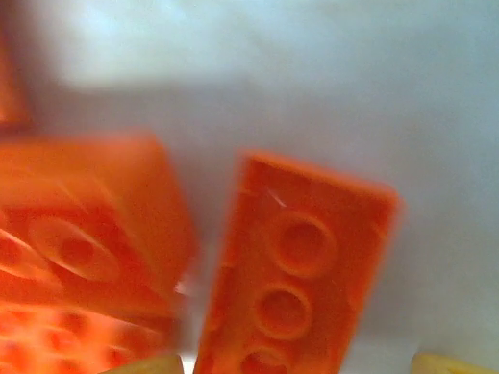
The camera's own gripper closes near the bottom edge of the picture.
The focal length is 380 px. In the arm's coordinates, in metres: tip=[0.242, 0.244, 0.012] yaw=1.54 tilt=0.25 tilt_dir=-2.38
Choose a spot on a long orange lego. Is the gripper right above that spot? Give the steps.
Long orange lego: at (310, 228)
Where the gripper would land: (296, 372)
Gap right in the picture ≈ 0.004 m
Gap up in the picture ≈ 0.039 m
Picture right, in the arm's axes = (cos(yaw), sin(yaw)) = (cos(1.54), sin(1.54)) = (0.031, 1.000)
Picture up, in the arm's axes = (-sin(yaw), cos(yaw)) = (-1.000, 0.031)
Move = gap right × picture right + gap up × picture up = 0.004 × (0.031, 1.000) + 0.039 × (-1.000, 0.031) = (-0.039, 0.005) m
Goal = tip + move = (0.242, 0.244) + (-0.039, 0.005) = (0.203, 0.249) m
Length of the move = √((-0.039)² + 0.005²) = 0.039 m
Lined up (within 0.02 m)? 0.039 ≥ 0.02, so no
